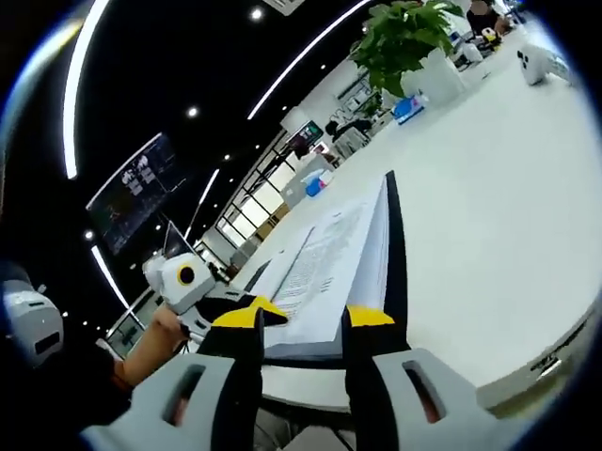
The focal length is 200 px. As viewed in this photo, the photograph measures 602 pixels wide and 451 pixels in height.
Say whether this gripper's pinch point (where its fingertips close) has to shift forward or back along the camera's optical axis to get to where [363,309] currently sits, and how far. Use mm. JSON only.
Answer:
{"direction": "back", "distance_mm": 31}

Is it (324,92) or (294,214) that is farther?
(324,92)

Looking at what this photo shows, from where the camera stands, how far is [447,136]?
8.69 inches

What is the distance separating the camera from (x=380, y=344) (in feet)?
0.218

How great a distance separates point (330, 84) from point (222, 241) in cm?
534.8

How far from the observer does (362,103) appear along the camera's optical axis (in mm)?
4115

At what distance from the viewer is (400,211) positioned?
198mm

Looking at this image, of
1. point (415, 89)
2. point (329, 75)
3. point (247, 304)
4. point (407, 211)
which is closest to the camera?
point (407, 211)

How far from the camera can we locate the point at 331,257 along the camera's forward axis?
0.234 m

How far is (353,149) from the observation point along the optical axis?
2.131 meters

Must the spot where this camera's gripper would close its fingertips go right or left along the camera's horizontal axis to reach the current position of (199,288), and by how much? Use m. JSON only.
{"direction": "left", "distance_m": 0.149}

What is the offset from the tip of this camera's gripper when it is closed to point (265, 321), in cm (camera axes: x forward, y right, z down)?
(7.7, -5.3, 5.8)

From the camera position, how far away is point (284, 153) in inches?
199.75

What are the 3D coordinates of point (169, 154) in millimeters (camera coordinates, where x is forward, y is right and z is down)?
(812, -683, -353)

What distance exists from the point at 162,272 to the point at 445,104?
670mm

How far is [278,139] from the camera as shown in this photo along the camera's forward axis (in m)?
5.022

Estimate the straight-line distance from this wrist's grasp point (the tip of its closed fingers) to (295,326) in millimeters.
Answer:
56

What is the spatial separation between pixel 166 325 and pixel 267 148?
5.380m

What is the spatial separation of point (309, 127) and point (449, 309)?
3.509 metres

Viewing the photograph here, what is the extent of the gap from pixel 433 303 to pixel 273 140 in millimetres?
5534

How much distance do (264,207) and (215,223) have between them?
1587 millimetres

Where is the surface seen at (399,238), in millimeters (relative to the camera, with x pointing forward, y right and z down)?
(166, 89, 14)

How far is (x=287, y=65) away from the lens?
9.472 ft

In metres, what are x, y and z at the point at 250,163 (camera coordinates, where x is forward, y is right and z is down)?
(5.157, -1.415, -1.622)

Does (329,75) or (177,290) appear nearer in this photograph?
(177,290)

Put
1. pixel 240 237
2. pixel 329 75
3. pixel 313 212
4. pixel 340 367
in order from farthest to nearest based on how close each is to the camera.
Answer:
pixel 240 237, pixel 329 75, pixel 313 212, pixel 340 367
